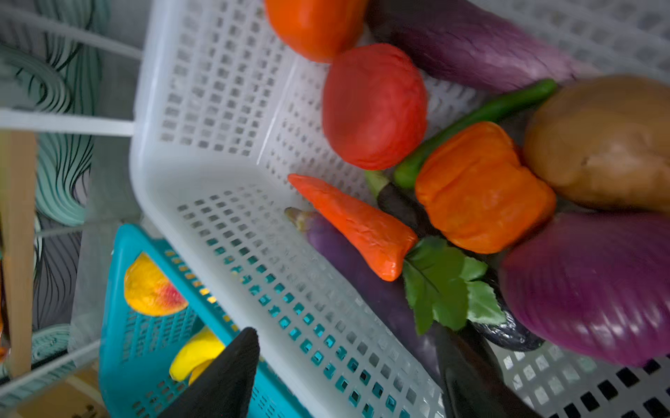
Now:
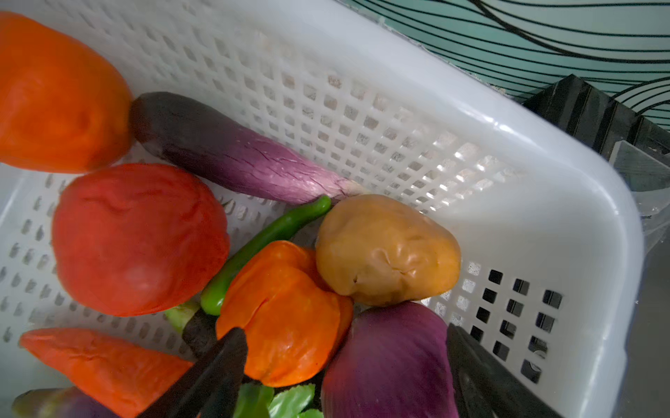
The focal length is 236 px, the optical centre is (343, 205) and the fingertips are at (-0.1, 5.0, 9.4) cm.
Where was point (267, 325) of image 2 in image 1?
[471, 184]
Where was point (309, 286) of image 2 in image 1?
[517, 163]
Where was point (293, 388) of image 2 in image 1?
[469, 257]
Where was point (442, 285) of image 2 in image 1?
out of view
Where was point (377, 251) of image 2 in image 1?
[633, 131]
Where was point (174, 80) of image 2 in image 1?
out of view
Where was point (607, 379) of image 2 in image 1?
out of view
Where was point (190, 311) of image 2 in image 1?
[385, 181]
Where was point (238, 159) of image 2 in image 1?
[458, 36]
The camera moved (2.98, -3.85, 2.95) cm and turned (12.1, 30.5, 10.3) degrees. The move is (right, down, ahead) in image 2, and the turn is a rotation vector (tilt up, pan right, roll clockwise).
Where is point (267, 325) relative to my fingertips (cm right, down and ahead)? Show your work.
Match in image 1: (471, 184)
Lens distortion: small, but non-square pixels can throw off triangulation
Depth: about 11.2 cm
Right of the camera: about -3.7 cm
Down from the camera: about 5.3 cm
From the fingertips = (right, down, depth) - fingertips = (-3.7, 5.3, 11.2) - (-0.1, 5.0, 9.4) = (-3.6, 0.3, 1.8) cm
If I closed now, would that point be between the fingertips? maybe
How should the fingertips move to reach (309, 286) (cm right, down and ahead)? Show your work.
Match in image 1: (517, 163)
Lens distortion: small, but non-square pixels can throw off triangulation
Depth: about 12.4 cm
Right of the camera: about -1.8 cm
Down from the camera: about 4.0 cm
From the fingertips = (right, down, depth) - fingertips = (-1.8, 4.0, 12.4) - (-0.1, 5.0, 9.4) = (-1.7, -1.0, 3.0) cm
If I closed now, would that point be between the fingertips? no
